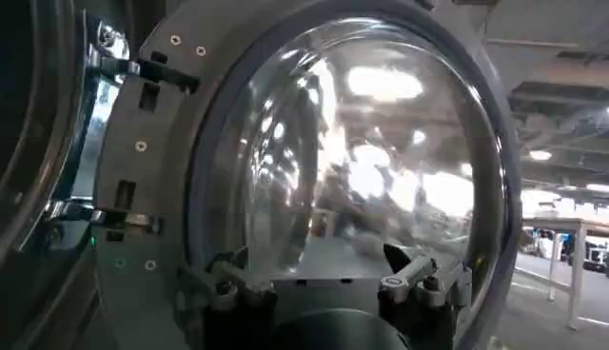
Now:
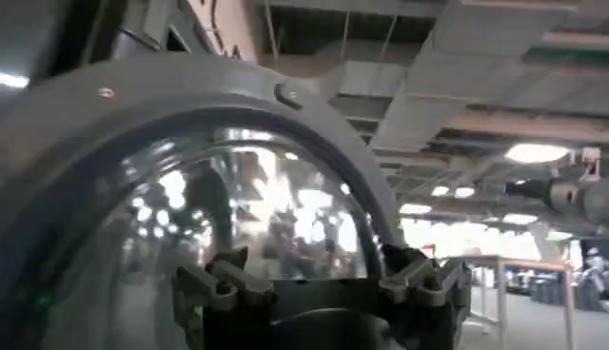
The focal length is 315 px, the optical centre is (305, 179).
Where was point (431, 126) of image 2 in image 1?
[511, 77]
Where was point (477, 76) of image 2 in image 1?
[580, 15]
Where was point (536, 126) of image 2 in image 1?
out of view
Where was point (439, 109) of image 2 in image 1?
[522, 59]
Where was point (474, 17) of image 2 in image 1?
out of view
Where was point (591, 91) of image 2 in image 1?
out of view
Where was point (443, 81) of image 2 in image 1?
[534, 23]
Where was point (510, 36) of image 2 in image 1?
out of view
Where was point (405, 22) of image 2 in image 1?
out of view
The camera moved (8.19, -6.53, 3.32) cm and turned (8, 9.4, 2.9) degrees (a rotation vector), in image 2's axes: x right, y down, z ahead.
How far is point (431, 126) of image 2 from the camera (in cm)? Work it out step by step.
Match in image 1: (511, 77)
Lens distortion: small
With the camera's turn undone = (511, 77) rotated by (-8, -9.4, -2.9) degrees = (435, 122)
Disparity in x = 435 - 431 = 4 px, too small to triangulate
Depth ≈ 619.2 cm
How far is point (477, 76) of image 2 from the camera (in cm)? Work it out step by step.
Match in image 1: (580, 15)
Lens distortion: small
With the camera's turn undone = (580, 15) rotated by (-8, -9.4, -2.9) degrees = (482, 72)
Disparity in x = 482 - 477 = 5 px, too small to triangulate
Depth ≈ 445.2 cm
